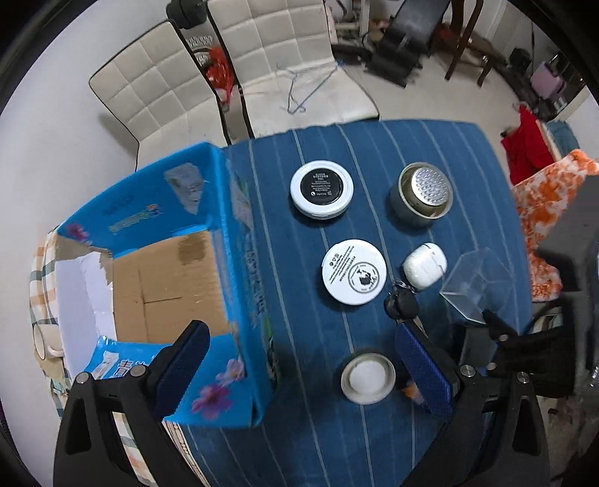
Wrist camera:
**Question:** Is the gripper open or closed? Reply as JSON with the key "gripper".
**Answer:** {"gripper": "open"}

**Question:** I want to know how far the keys at (403, 304) is from the camera. In cm, please.
**Answer:** 23.8 centimeters

**Question:** Between the small round tin at (368, 375) and the blue cardboard box at (239, 284), what's the distance (cm)?
**Answer:** 17.1 centimeters

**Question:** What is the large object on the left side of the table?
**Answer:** An open blue cardboard box

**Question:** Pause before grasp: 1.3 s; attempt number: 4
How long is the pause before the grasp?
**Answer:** The pause before the grasp is 1.3 s.

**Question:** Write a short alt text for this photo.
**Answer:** A robot gripper's view of a table with a striped cloth, holding an open box and several small round containers.

**Question:** From where this photo was taken, how far away is the blue cardboard box at (239, 284) (cm)?
**Answer:** 16.6 centimeters

